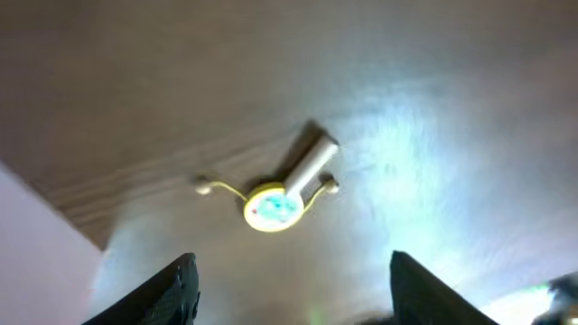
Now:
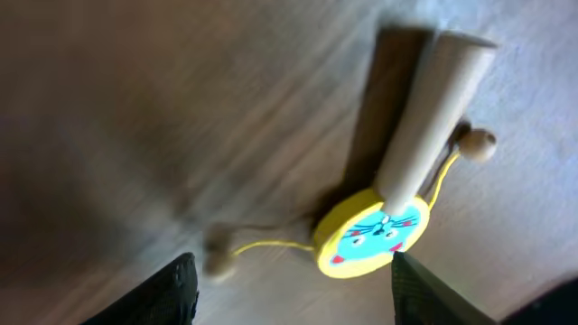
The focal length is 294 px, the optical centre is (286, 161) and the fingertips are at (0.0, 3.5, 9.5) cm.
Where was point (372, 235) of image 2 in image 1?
[275, 206]
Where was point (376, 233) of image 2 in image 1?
[276, 205]
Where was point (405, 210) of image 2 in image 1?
[293, 200]
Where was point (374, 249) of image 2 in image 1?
[273, 215]
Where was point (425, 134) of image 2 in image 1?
[308, 166]
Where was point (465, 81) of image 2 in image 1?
[325, 152]
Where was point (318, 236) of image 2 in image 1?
[250, 194]
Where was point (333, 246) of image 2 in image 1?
[255, 202]
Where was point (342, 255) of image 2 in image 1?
[257, 210]
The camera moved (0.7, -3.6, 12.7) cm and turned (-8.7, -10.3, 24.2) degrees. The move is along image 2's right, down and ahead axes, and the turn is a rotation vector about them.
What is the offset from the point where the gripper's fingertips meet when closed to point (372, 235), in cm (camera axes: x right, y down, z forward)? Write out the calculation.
In image 1: (275, 206)
Lens distortion: small
With the camera's turn undone = (275, 206) rotated by (8.7, 10.3, -24.2) degrees = (337, 152)
Parallax in y = 152 − 235 = -83 px
Pixels from centre = 152 − 161 = -9 px
Depth = (focal length × move down − pixels from centre × move ahead) ÷ parallax = (294 × (-3.6) − (-9) × 12.7) ÷ (-83) = (-1058.4 − (-114.3)) ÷ (-83) = -944.1 ÷ (-83) = 11.4 cm
Right of the camera = (x − centre x) × depth ÷ focal length = (372 − 286) × 11.4 ÷ 294 = 3.3 cm
Down from the camera = (y − centre y) × depth ÷ focal length = (235 − 161) × 11.4 ÷ 294 = 2.9 cm
From the fingertips = (right, down, depth) − fingertips = (3.3, 2.9, 11.4) − (0.0, 3.5, 9.5) = (3.3, -0.6, 1.9) cm
Between the fingers? no
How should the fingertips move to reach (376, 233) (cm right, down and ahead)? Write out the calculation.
In image 1: (276, 205)
Lens distortion: small
With the camera's turn undone = (276, 205) rotated by (8.7, 10.3, -24.2) degrees = (337, 151)
Parallax in y = 151 − 233 = -82 px
Pixels from centre = 151 − 161 = -10 px
Depth = (focal length × move down − pixels from centre × move ahead) ÷ parallax = (294 × (-3.6) − (-10) × 12.7) ÷ (-82) = (-1058.4 − (-127)) ÷ (-82) = -931.4 ÷ (-82) = 11.4 cm
Right of the camera = (x − centre x) × depth ÷ focal length = (376 − 286) × 11.4 ÷ 294 = 3.5 cm
Down from the camera = (y − centre y) × depth ÷ focal length = (233 − 161) × 11.4 ÷ 294 = 2.8 cm
From the fingertips = (right, down, depth) − fingertips = (3.5, 2.8, 11.4) − (0.0, 3.5, 9.5) = (3.5, -0.7, 1.9) cm
Between the fingers? no
